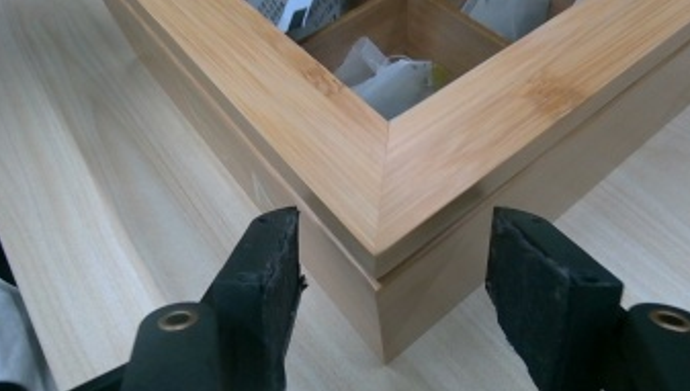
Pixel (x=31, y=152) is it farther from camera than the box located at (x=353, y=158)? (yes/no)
yes

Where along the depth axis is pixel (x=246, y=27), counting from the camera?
0.118m

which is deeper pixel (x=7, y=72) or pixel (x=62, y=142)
pixel (x=7, y=72)

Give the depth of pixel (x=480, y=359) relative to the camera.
0.155m

